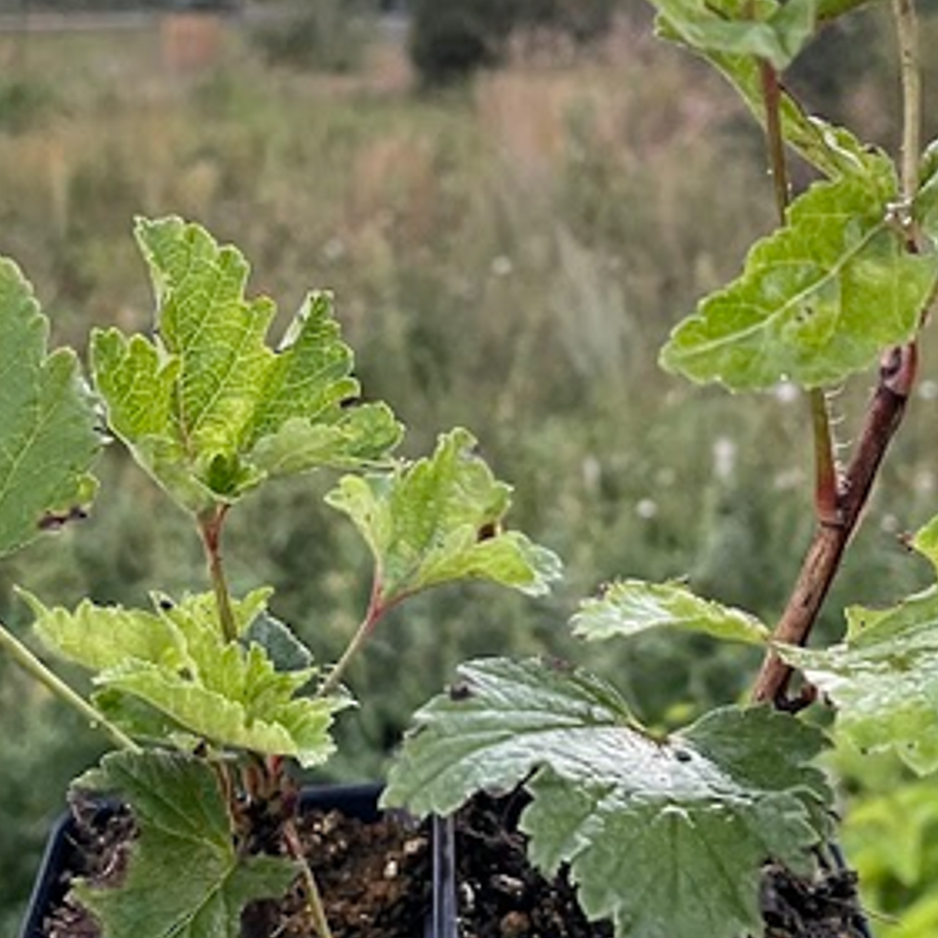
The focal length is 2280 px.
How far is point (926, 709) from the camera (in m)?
0.363
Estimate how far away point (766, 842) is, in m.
0.387
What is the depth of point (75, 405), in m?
0.409
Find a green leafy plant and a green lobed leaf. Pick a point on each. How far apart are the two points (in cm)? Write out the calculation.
Green leafy plant: at (872, 235), depth ≈ 36.4 cm
Green lobed leaf: at (629, 806), depth ≈ 38.6 cm
Gap in the image plane ≈ 10.2 cm
Depth gap = 38.6 − 36.4 = 2.2 cm
Distance = √(gap in the image plane² + depth gap²) = √(10.2² + 2.2²) = 10.4 cm
